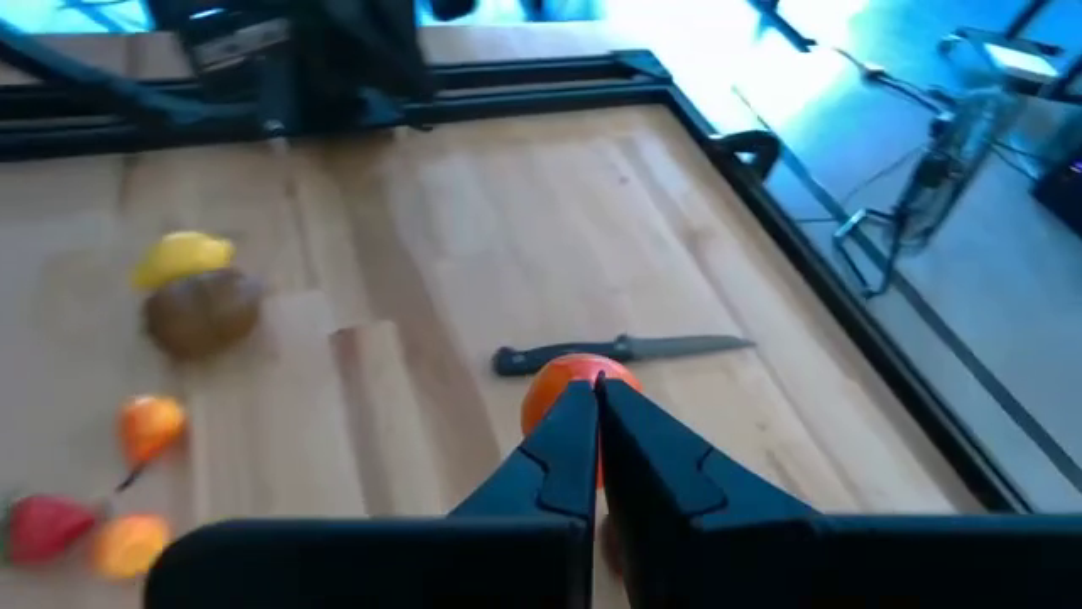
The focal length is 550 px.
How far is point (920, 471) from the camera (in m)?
0.41
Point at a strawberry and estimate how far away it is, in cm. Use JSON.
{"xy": [46, 521], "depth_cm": 26.8}
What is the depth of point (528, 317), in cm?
42.5
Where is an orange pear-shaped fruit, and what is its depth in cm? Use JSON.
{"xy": [153, 413], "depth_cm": 30.7}
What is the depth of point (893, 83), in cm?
275.5
